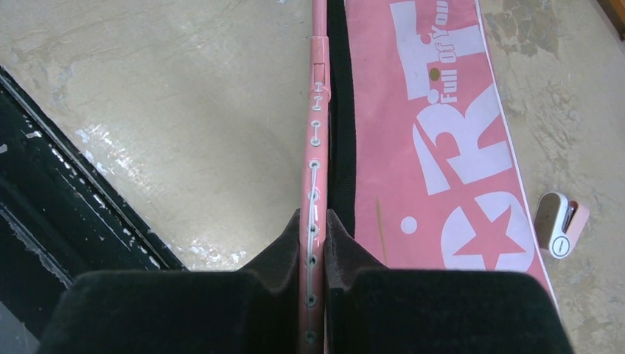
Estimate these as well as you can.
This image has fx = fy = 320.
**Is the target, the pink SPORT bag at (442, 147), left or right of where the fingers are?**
Right.

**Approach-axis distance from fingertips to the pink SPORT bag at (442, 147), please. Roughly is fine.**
127 millimetres.

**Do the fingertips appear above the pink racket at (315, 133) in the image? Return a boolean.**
False.

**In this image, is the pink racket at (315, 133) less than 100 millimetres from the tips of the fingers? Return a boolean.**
True

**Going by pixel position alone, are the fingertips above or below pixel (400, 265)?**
Above.

